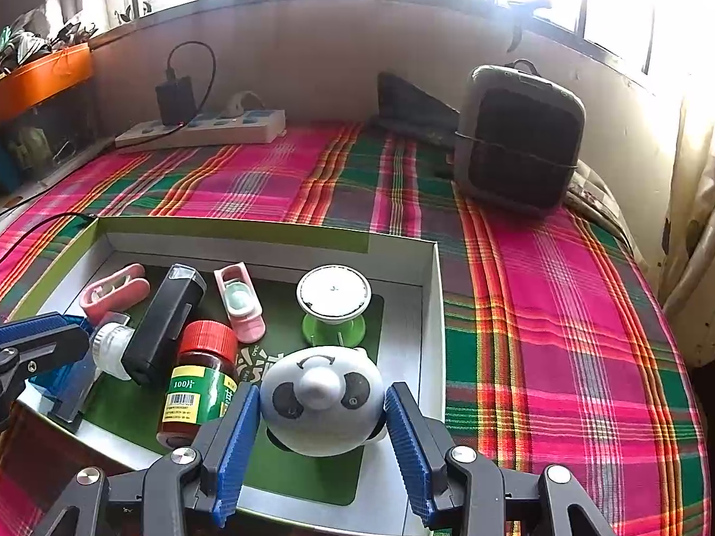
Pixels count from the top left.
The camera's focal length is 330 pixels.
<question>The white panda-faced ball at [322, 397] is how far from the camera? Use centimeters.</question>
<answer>10.9 cm.</answer>
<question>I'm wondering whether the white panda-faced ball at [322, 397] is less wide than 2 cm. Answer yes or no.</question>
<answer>No.</answer>
